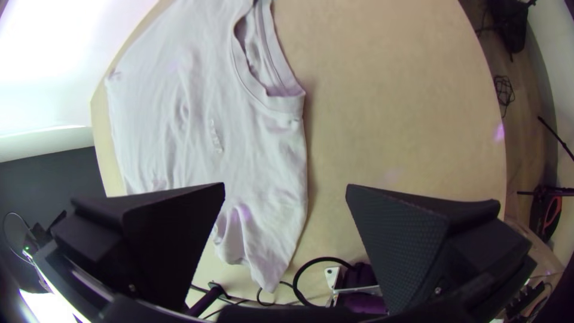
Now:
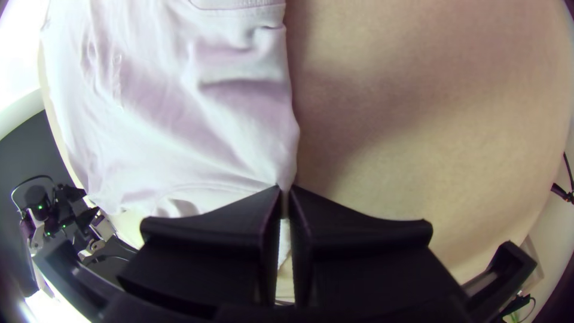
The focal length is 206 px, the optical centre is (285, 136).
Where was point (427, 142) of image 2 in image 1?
[374, 156]
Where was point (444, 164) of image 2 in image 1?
[388, 167]
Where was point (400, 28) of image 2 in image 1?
[353, 109]
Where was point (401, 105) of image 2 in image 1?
[358, 141]
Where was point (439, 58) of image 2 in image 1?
[372, 118]
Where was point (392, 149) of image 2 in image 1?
[358, 162]
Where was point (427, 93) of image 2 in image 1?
[369, 134]
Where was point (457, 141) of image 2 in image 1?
[392, 154]
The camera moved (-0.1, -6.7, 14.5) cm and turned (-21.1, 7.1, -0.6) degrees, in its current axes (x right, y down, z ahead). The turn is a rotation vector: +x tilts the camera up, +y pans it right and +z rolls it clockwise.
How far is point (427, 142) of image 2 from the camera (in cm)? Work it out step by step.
In image 1: (374, 156)
Lens distortion: too large to triangulate
Depth ≈ 9.8 cm
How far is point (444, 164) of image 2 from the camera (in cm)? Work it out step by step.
In image 1: (388, 167)
Lens distortion: too large to triangulate
Depth ≈ 10.0 cm
